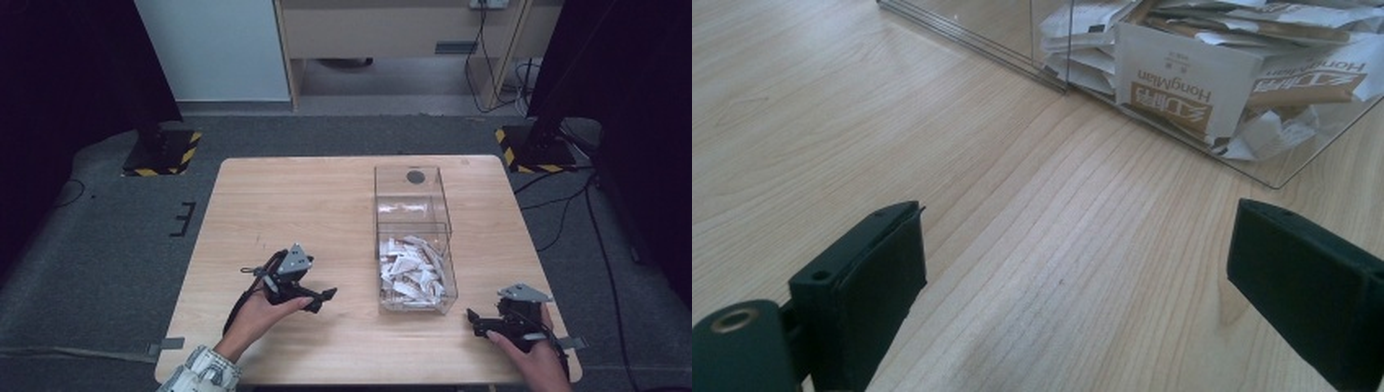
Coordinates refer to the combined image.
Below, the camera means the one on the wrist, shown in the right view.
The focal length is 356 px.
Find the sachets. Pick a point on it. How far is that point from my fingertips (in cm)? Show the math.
Where the fingertips would meet: pixel (1067, 220), depth ≈ 11.4 cm
Sachets: pixel (1173, 91), depth ≈ 17.7 cm
Forward = object depth - fingertip depth = 17.7 - 11.4 = 6.3 cm
Right of the fingertips ≈ 5.9 cm
Down from the fingertips ≈ -6.0 cm
Distance = √(forward² + right² + down²) = √(6.3² + 5.9² + (-6.0)²) = 10.5 cm
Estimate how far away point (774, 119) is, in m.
0.210
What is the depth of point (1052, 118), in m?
0.212
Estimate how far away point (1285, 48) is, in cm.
16.3
